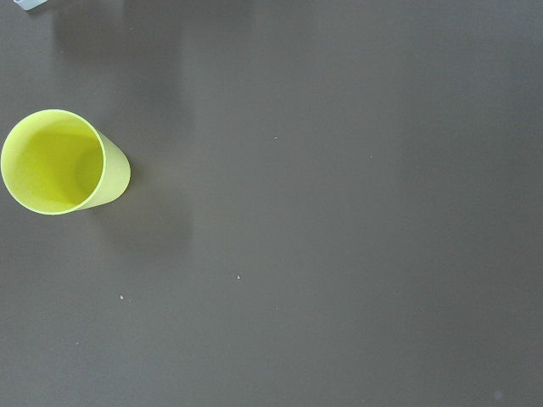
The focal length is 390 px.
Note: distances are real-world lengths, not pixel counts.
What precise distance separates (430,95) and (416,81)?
0.018 meters

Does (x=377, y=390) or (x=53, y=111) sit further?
(x=377, y=390)

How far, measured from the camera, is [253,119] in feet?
1.190

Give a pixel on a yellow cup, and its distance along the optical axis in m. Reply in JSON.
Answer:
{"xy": [58, 161], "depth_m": 0.333}

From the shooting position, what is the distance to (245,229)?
0.361 m

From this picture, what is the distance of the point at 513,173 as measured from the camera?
0.365 m

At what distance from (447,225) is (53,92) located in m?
0.382

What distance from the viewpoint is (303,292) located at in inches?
14.18

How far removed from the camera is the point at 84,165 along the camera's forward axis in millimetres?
354

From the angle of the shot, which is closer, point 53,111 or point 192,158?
point 53,111

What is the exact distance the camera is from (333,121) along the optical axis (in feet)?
1.192

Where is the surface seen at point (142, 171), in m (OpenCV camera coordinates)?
(-0.119, -0.031, 0.361)

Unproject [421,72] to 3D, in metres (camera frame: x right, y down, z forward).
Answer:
(0.138, -0.124, 0.365)

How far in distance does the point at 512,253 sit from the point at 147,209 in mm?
338

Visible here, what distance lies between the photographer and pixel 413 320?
36.1 cm

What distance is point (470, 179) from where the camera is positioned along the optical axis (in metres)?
0.364

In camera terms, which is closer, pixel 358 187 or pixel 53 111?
pixel 53 111

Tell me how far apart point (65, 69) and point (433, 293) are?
39.6 centimetres
